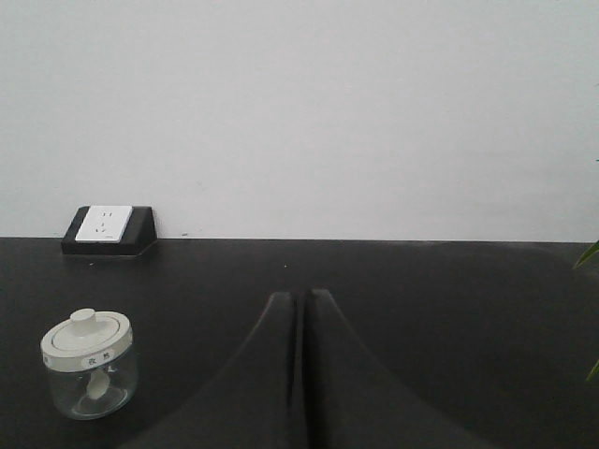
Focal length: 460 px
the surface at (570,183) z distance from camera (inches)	32.2
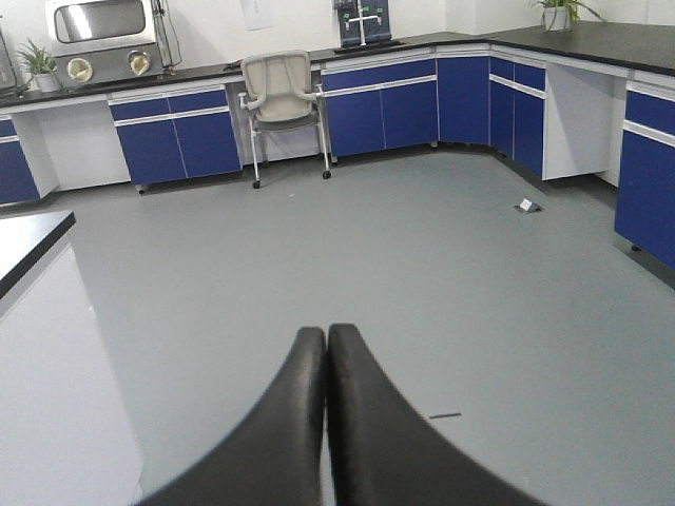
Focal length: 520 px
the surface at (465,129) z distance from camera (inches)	139.6
